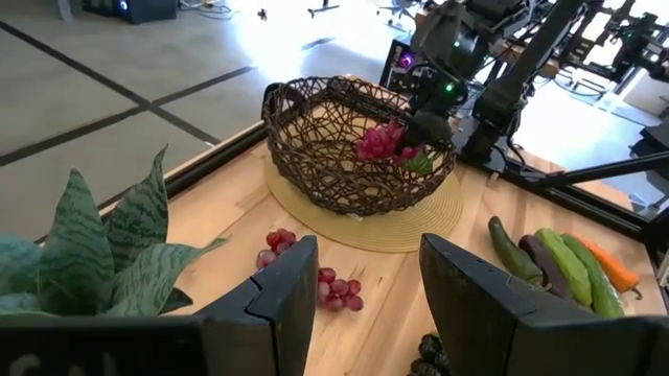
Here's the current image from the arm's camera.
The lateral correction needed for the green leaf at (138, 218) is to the left.
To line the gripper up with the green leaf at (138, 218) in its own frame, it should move 14.7 centimetres left and 4.1 centimetres down.
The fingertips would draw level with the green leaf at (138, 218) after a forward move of 11.3 centimetres.
